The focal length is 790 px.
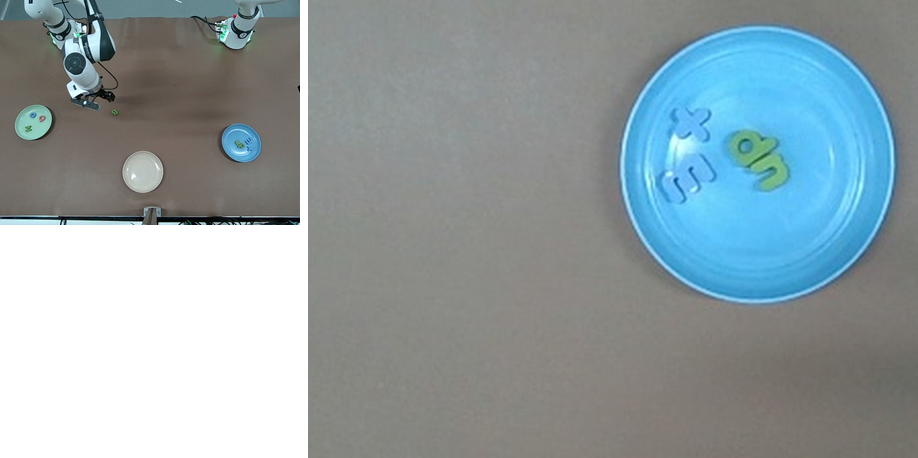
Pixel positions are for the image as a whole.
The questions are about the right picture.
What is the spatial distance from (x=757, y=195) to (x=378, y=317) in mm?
312

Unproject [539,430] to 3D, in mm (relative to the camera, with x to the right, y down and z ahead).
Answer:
(-59, 162, 635)

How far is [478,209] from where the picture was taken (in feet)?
2.046

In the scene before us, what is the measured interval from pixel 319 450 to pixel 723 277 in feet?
1.172

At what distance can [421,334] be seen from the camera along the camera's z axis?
636mm

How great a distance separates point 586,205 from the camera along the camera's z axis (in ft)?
2.019

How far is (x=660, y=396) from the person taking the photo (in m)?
0.623

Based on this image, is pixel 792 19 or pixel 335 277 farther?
pixel 335 277

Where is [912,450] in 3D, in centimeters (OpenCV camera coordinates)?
(24.2, 17.8, 60.8)

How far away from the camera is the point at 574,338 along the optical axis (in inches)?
24.62

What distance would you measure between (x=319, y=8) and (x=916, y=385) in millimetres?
541

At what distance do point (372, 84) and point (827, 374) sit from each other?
41.5 cm

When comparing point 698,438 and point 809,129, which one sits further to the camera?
point 698,438

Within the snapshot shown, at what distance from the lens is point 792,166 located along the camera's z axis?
0.588 metres

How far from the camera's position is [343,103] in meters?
0.626

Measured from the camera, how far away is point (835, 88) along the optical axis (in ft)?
1.880
